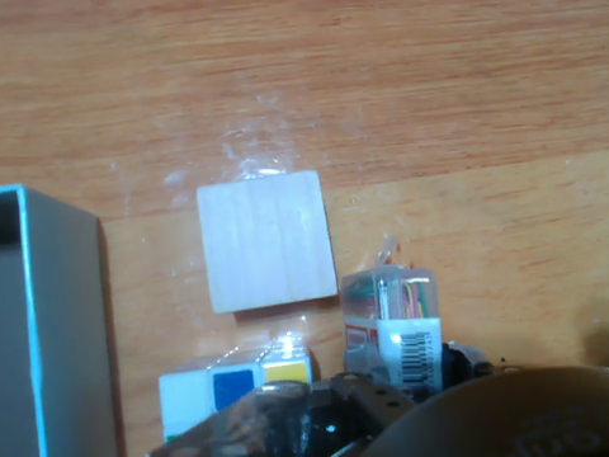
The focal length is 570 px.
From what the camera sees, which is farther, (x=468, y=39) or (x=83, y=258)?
(x=468, y=39)

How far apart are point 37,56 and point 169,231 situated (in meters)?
0.107

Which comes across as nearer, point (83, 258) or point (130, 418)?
point (83, 258)

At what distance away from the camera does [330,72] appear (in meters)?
0.280

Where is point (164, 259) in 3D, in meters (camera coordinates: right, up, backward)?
(-0.066, -0.015, -0.269)

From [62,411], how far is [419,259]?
16.2 centimetres

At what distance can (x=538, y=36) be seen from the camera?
0.929ft

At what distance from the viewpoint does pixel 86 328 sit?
23.5 cm

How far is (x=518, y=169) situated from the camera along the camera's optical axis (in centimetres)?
27.5

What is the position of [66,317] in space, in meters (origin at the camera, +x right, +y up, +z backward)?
(-0.089, -0.033, -0.216)

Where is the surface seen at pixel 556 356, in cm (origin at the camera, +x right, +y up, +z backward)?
(11.6, -5.9, -26.5)

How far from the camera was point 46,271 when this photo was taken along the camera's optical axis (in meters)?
0.204

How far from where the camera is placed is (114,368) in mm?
262

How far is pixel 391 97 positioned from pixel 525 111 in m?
0.065

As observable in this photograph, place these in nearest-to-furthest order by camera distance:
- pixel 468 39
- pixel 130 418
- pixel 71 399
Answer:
pixel 71 399 < pixel 130 418 < pixel 468 39

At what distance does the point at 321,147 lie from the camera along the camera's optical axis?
0.276 metres

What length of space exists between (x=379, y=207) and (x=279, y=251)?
0.237 ft

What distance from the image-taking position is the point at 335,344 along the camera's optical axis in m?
0.265

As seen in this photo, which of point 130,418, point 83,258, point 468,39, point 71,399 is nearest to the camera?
point 71,399

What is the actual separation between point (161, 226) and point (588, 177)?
0.670ft

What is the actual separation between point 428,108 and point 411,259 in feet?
0.242

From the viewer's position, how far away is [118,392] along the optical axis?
0.261 m
